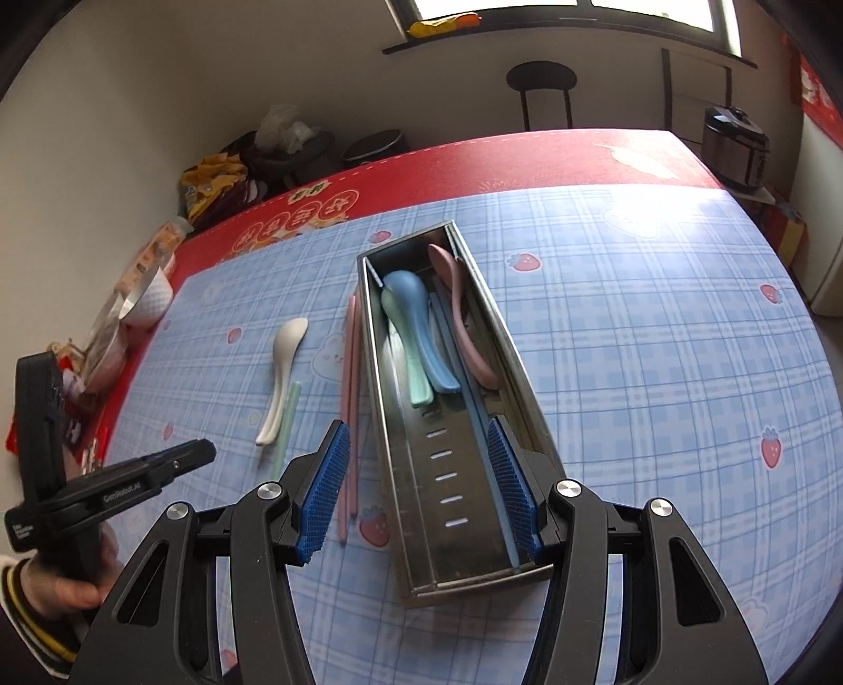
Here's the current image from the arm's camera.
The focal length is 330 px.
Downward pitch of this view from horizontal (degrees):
51
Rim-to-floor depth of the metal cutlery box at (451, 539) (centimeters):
4.0
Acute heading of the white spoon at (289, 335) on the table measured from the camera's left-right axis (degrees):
87
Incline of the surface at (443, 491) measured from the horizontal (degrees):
2
